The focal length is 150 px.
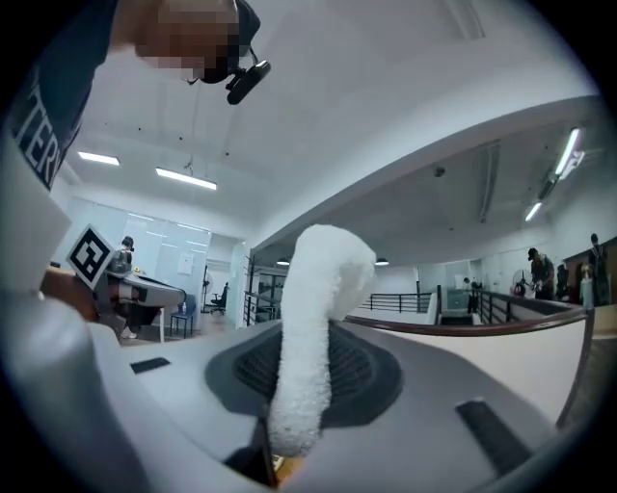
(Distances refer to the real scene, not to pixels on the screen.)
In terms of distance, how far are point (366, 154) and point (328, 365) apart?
1495 mm

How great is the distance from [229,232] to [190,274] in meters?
1.380

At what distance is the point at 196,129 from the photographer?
1.921 metres

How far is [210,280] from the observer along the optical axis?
429.2 cm

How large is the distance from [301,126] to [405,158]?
206.7cm

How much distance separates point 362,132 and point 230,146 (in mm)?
2633

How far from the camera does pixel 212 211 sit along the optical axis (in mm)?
3106

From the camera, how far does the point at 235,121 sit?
77.18 inches

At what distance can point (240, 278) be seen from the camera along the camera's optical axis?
10.594 feet

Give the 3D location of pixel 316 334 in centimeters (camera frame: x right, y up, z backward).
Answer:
(0.5, -6.1, -9.0)

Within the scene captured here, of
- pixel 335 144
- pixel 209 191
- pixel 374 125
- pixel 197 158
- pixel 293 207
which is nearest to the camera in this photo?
pixel 374 125

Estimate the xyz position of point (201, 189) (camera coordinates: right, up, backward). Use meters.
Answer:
(-2.647, 1.375, -2.928)

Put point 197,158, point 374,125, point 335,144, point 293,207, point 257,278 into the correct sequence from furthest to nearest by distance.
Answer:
1. point 257,278
2. point 197,158
3. point 293,207
4. point 335,144
5. point 374,125

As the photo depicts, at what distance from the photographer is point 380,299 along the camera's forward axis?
548.1 centimetres

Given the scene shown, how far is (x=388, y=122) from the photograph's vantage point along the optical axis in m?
0.983

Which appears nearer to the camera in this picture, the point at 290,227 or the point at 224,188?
the point at 290,227

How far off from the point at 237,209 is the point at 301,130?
2408 millimetres

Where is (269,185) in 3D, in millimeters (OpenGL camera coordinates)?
(-1024, 1533, -3468)

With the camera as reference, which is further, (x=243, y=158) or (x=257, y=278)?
(x=257, y=278)

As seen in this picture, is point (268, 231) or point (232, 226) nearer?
point (268, 231)

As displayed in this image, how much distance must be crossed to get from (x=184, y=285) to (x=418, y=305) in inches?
277.35

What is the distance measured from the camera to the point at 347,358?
0.074 m

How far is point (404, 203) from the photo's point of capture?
2.899 m
